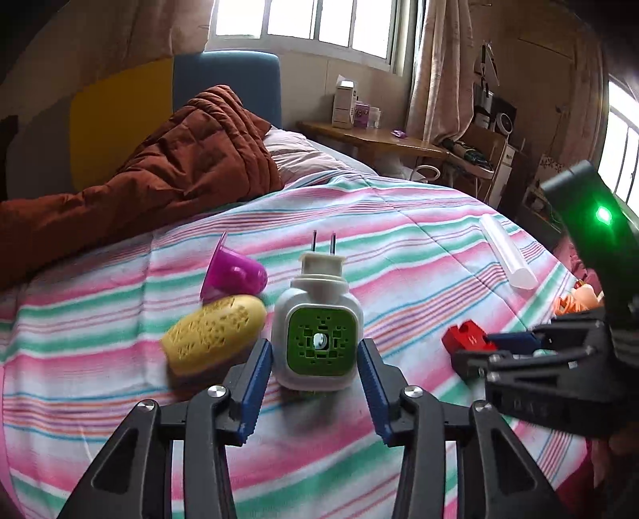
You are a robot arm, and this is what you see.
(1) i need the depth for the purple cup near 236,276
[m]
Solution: 0.168 meters or so.
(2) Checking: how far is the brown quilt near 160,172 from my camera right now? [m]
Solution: It's roughly 0.252 meters from the lens.
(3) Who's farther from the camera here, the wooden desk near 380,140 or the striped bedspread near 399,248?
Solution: The wooden desk lies farther out.
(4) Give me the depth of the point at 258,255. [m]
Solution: Approximately 0.229 meters.
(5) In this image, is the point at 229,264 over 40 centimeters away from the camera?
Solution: No
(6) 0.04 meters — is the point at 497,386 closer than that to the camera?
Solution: No
